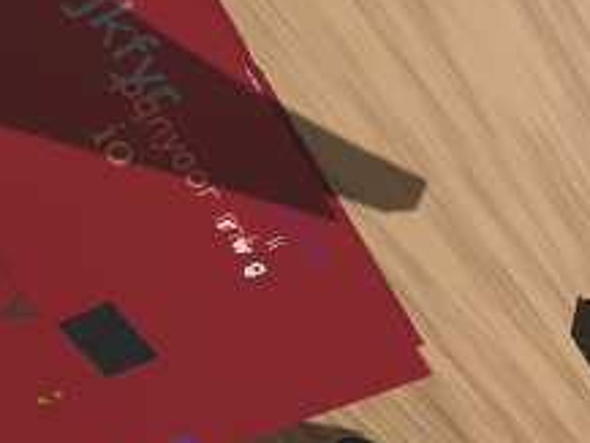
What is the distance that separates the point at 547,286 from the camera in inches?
6.28

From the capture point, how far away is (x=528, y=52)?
126 millimetres

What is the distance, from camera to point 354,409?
18.1 cm

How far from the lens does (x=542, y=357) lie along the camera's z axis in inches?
6.80

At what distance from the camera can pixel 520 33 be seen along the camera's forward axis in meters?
0.124
